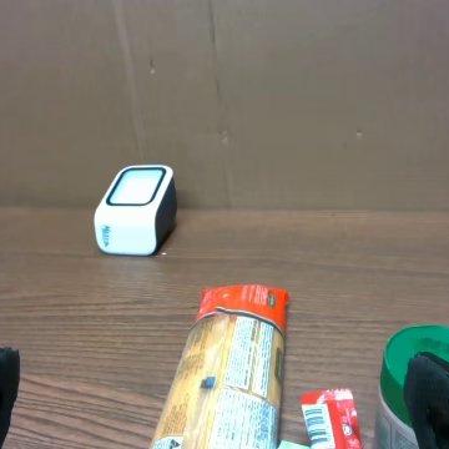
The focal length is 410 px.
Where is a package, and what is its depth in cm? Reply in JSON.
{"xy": [223, 398], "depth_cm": 27.3}
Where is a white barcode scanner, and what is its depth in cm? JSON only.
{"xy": [137, 207], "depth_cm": 53.2}
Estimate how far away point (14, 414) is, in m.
0.32
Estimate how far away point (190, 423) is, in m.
0.26
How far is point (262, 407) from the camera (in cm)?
27.2
